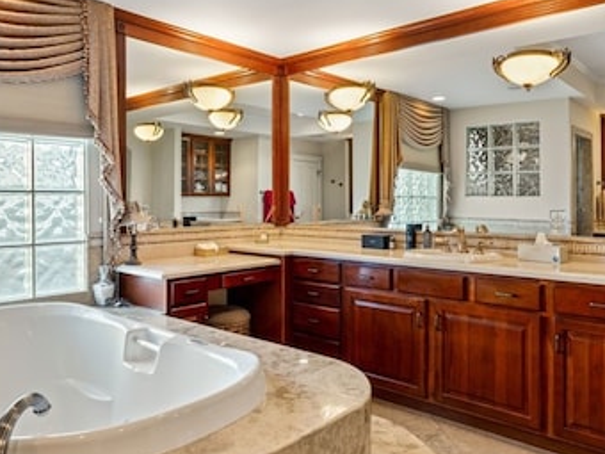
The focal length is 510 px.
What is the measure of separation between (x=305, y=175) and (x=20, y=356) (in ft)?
8.17

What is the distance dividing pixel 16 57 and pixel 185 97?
124cm

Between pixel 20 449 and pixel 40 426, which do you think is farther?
pixel 40 426

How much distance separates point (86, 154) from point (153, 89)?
0.67 meters

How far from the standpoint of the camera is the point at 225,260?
11.1 feet

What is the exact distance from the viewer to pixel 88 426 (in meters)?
2.32

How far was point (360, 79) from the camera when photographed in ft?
12.7

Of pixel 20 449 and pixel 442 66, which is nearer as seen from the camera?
pixel 20 449

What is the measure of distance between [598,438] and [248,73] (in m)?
3.26

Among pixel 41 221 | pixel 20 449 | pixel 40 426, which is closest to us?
pixel 20 449

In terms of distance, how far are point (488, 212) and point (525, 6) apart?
3.99ft

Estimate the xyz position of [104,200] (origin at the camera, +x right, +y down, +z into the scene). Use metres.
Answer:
(-1.22, -0.17, 3.13)

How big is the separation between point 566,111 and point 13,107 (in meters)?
3.10

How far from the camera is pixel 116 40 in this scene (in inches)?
123

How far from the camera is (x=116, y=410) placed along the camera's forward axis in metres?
2.28

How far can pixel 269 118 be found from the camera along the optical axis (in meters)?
4.20

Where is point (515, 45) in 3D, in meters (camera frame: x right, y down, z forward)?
(1.28, -1.10, 3.08)

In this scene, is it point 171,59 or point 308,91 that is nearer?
point 171,59

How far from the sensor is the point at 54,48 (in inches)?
109

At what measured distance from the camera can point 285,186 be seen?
168 inches

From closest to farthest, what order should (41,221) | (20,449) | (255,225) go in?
1. (20,449)
2. (41,221)
3. (255,225)

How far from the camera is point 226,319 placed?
330 centimetres

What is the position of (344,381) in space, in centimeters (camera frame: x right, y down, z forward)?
(14, 52, 175)
